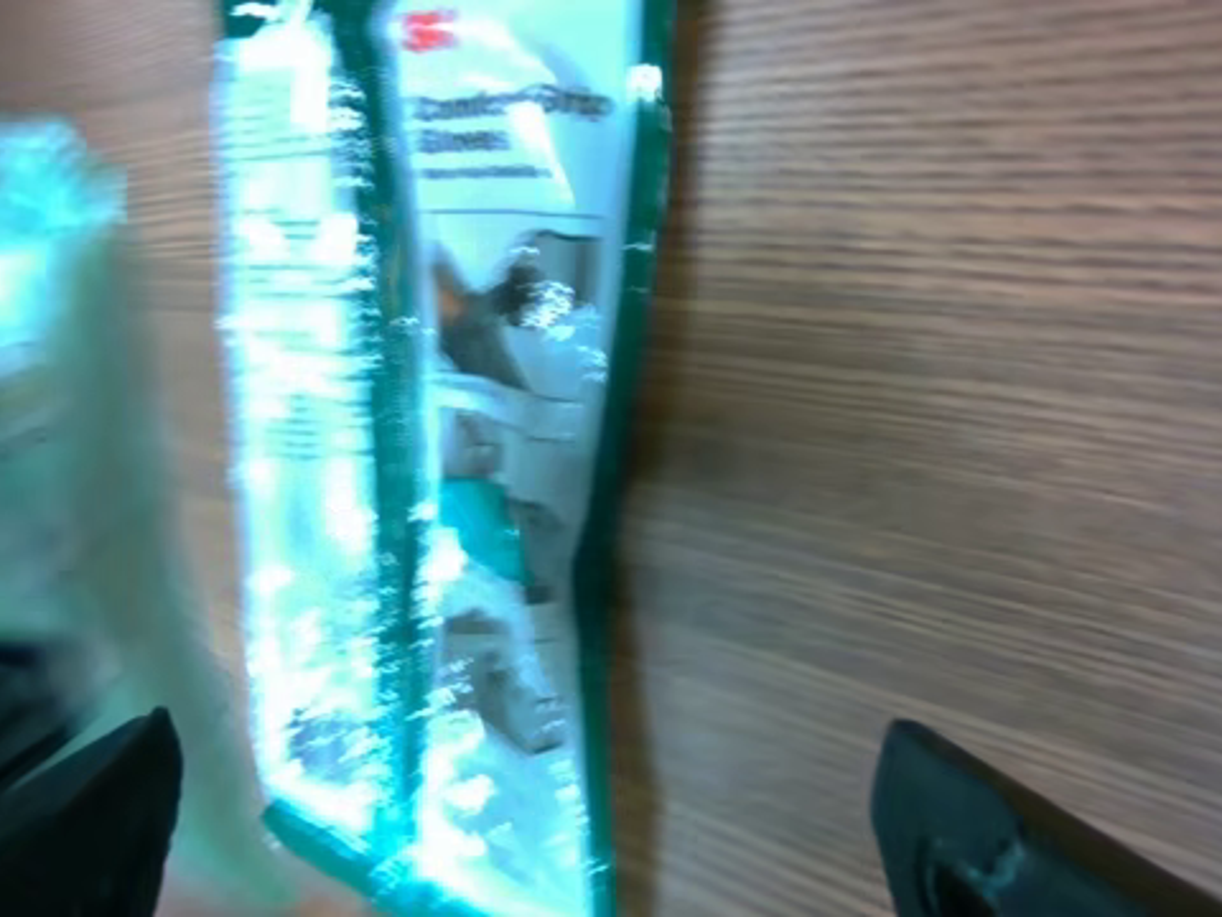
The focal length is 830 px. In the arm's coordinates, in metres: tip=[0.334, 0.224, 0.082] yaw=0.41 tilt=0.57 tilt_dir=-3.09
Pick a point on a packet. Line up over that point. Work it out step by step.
Packet: at (446, 131)
Going straight down, the gripper lands at: (765, 529)
Gap right in the picture ≈ -0.072 m
Gap up in the picture ≈ 0.083 m
Picture right, in the arm's axes = (cos(yaw), sin(yaw)) = (cos(0.41), sin(0.41)) = (0.917, 0.399)
Picture up, in the arm's axes = (-sin(yaw), cos(yaw)) = (-0.399, 0.917)
Move = gap right · picture right + gap up · picture up = -0.072 · (0.917, 0.399) + 0.083 · (-0.399, 0.917) = (-0.099, 0.047) m
Goal = tip + move = (0.334, 0.224) + (-0.099, 0.047) = (0.235, 0.271) m
Distance to move = √((-0.099)² + 0.047²) = 0.110 m
Lined up before the move (within 0.02 m)? 0.110 ≥ 0.02, so no
